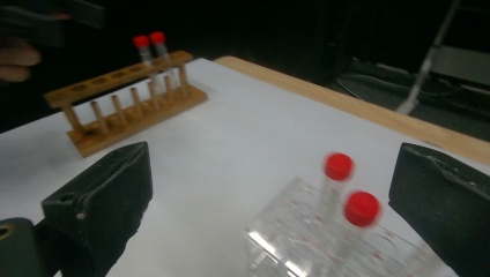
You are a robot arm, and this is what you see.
Operator: If you moved each item into the custom-cut foam slot meant for the other, which would refuse to go in, the red cap at x=363, y=207 or the wooden tube rack at x=93, y=135?
Robot: The wooden tube rack
Operator: Pushing it toward the image centre, which direction does the wooden tube rack at x=93, y=135 go: right or left?
Robot: Right
Operator: If this photo were printed on thin paper, held up to a light and viewed from the back, on which side would the red cap at x=363, y=207 be: right or left?
Robot: Left
